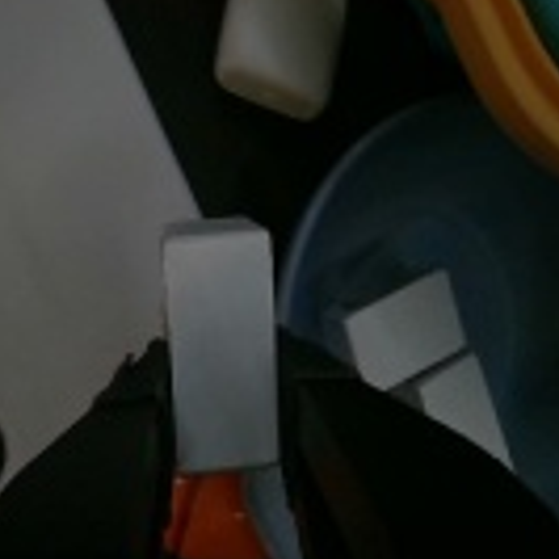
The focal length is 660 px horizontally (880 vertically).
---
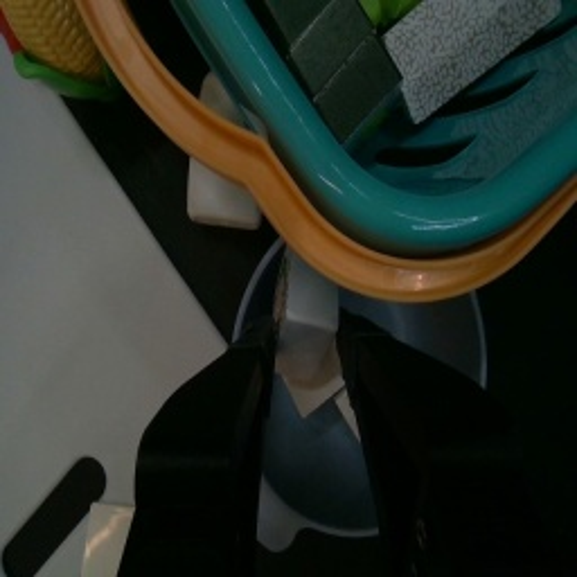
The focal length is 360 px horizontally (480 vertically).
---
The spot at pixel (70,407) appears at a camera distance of 19.8 cm.
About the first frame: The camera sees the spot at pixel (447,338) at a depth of 20.3 cm.
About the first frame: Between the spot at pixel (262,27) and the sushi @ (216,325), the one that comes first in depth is the sushi @ (216,325).
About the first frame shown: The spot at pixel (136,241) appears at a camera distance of 22.6 cm.
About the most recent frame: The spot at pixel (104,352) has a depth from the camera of 19.8 cm.
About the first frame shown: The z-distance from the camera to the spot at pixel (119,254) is 22.4 cm.
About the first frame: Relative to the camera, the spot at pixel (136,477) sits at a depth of 8.9 cm.
